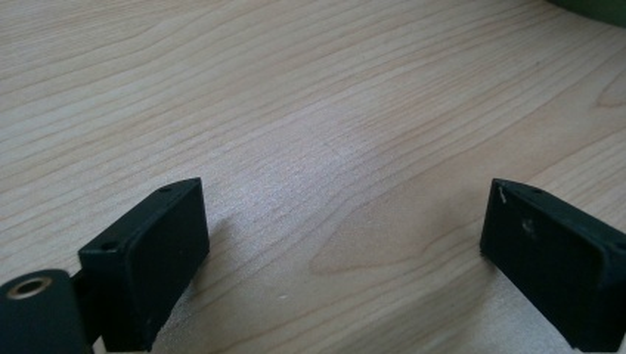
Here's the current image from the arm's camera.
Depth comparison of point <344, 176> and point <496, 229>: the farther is point <344, 176>.
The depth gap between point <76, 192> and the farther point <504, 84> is 0.023 m.
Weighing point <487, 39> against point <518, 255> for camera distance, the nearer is point <518, 255>.
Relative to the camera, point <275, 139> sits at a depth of 0.119 m.
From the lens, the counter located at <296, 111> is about 0.125 m away.
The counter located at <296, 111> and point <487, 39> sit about 0.095 m from each other.
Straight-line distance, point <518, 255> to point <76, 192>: 0.135 m.
